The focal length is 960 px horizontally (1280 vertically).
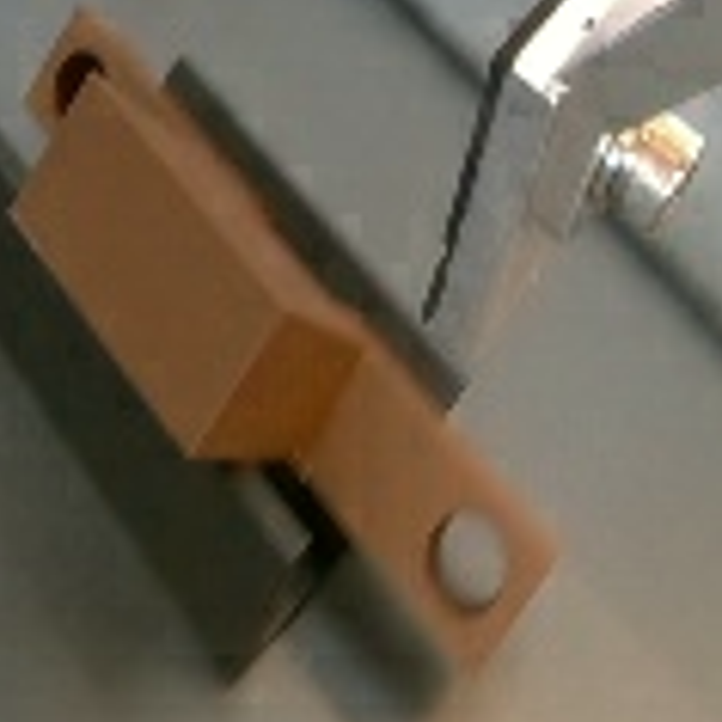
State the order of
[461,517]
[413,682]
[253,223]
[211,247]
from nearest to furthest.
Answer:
[211,247]
[253,223]
[413,682]
[461,517]

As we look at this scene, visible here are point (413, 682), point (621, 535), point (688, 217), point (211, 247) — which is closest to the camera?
point (211, 247)

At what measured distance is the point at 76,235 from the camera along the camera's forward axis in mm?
196

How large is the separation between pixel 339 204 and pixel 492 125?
23.9 cm

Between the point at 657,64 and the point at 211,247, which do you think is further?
the point at 211,247

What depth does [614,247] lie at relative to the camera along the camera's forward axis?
40.1cm

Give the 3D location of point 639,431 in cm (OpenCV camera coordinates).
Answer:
(9.4, 1.7, 35.3)

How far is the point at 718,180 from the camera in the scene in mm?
396

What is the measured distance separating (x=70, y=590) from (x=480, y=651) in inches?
4.04

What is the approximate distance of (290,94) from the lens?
0.37 m

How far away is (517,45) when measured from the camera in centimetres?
11.2

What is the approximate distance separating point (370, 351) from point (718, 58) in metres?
0.15

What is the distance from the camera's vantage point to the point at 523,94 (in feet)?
0.36

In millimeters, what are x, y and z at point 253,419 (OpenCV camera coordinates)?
(-23, 9, 205)

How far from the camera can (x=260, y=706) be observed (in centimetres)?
24.8

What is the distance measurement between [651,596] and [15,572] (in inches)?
7.62

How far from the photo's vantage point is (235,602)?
23.3cm

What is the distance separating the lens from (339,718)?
0.838 feet

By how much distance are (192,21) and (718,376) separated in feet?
0.74

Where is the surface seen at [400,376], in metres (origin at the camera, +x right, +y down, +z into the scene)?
(0.009, 0.003, 0.255)

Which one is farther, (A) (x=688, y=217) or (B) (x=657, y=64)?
(A) (x=688, y=217)

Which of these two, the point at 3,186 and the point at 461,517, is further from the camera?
the point at 461,517
